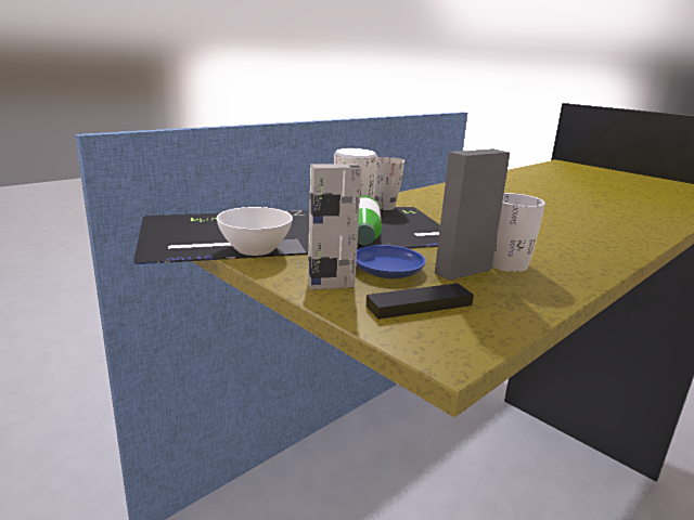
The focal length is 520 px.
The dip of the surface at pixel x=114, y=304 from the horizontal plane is 90°.
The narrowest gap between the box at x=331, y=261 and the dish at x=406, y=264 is 20 millimetres.
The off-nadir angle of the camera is 69°.
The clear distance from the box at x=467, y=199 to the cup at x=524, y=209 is 5 millimetres.
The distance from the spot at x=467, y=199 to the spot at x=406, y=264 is 125 millimetres.
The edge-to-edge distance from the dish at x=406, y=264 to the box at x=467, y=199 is 13 millimetres.
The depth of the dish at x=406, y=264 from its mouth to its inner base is 13 millimetres.
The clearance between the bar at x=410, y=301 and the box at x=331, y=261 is 51 millimetres.
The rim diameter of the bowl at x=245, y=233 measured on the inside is 100 millimetres.
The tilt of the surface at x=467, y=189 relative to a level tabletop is 90°.
